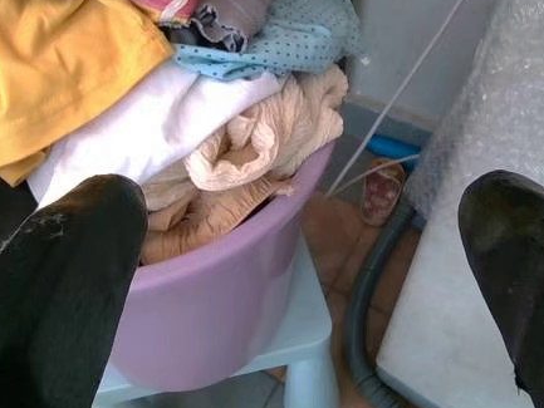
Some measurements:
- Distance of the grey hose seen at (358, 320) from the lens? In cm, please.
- It's roughly 88.8cm from the lens.
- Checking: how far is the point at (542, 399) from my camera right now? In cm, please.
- Around 7.7cm.
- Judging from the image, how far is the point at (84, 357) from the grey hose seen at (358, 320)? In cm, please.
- 85.0cm
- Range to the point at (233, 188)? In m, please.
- It's roughly 0.306m from the lens.
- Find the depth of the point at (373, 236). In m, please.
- That's 1.002m.
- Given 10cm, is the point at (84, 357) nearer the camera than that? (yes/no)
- Yes
